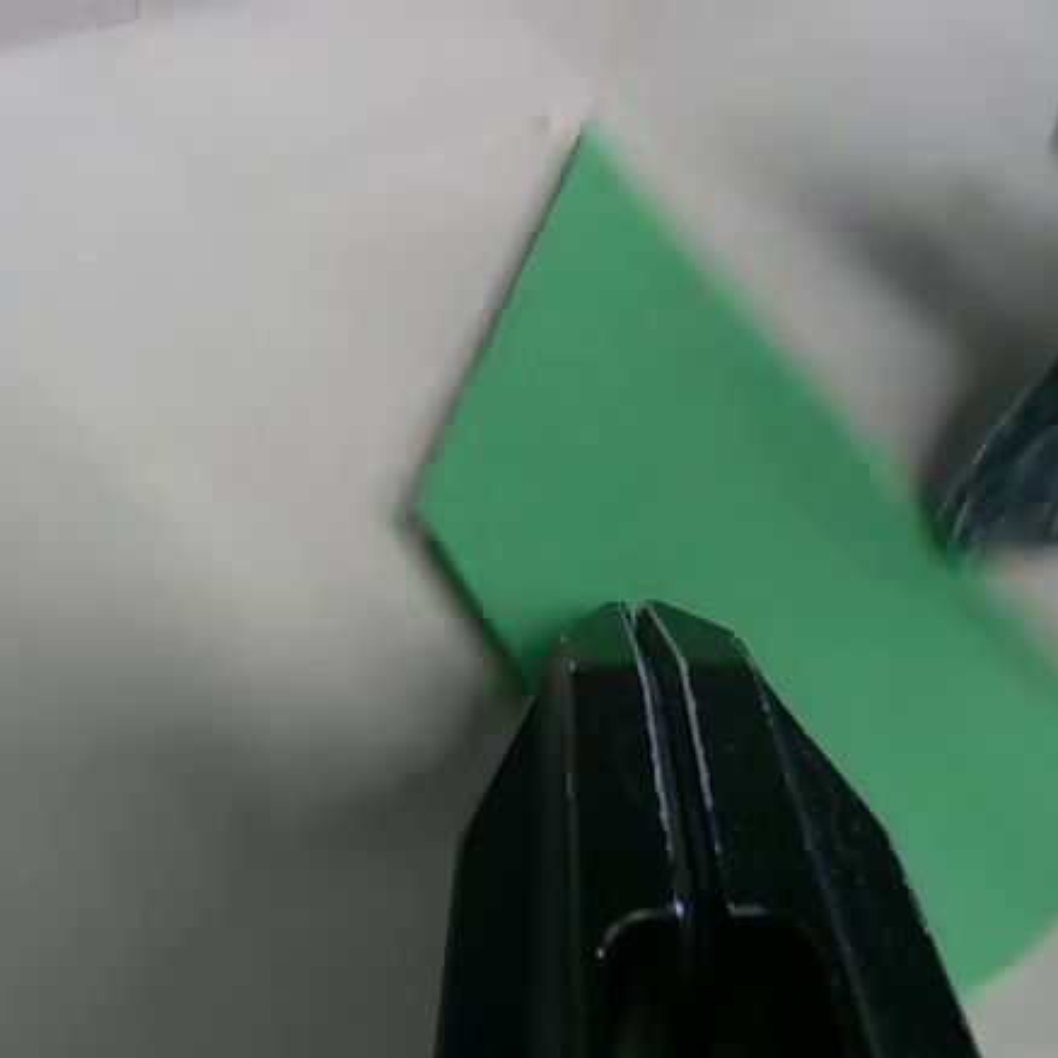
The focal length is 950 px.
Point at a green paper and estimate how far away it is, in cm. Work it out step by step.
Pixel: (638, 452)
Opposite edges: (492, 333), (1036, 939)
Size in pixels = sqrt((1036 - 492)**2 + (939 - 333)**2) = 814 px
Physical size ~ 9.6 cm
Depth = focal length * physical size / size in pixels = 950 * 9.6 / 814 = 11.2 cm
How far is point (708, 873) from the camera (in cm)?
6.1
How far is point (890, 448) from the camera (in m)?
0.132
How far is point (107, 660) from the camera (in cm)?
9.4
